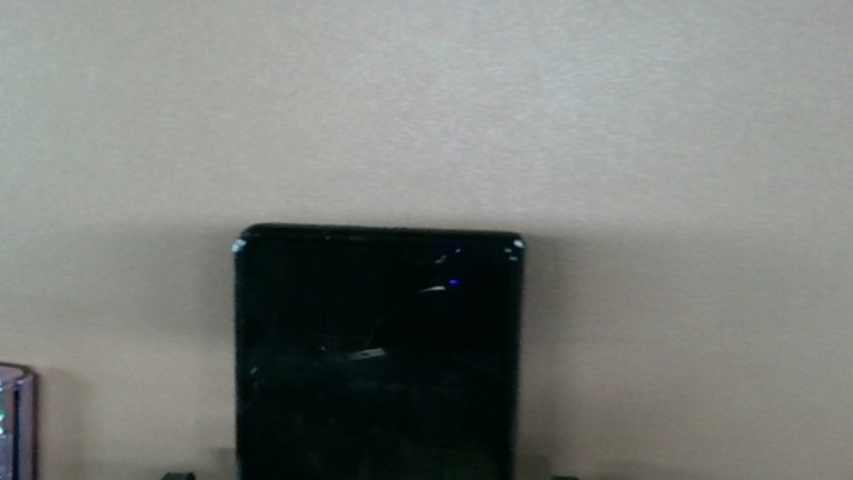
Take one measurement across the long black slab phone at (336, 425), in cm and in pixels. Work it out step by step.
Real size ≈ 7.0 cm
Edge pixels: (236, 425), (515, 425)
Size in pixels = 515 - 236 = 279 px
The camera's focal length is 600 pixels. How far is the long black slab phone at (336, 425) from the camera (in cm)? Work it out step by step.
Depth = focal length · real size / size in pixels = 600 · 7.0 / 279 = 15.1 cm
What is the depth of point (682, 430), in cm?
15.4
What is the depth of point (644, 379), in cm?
15.3
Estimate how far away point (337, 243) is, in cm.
14.2
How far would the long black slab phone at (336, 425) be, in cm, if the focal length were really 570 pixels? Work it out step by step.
Depth = focal length · real size / size in pixels = 570 · 7.0 / 279 = 14.3 cm
